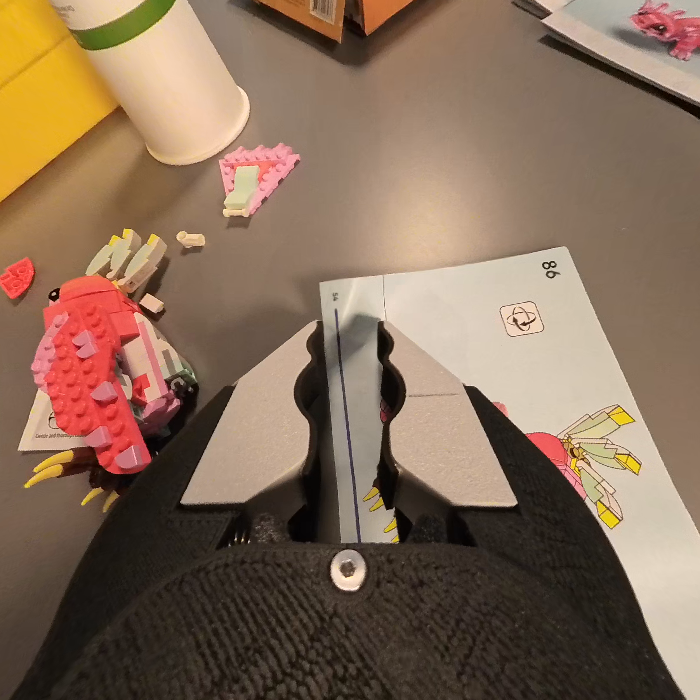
Next, the distance between the spot at pixel 651,280 and the spot at pixel 562,244. (Unit: meters) Answer in JSON. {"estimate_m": 0.040}
Find the depth of the spot at pixel 651,280. (Unit: meters) Answer in JSON. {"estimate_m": 0.142}
Of the spot at pixel 650,422 and the spot at pixel 562,244, which one is farther from the camera? Answer in JSON. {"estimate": "spot at pixel 562,244"}
Tell me which of the spot at pixel 212,2 and the spot at pixel 532,291 is more distant from the lens. Answer in JSON. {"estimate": "spot at pixel 212,2"}
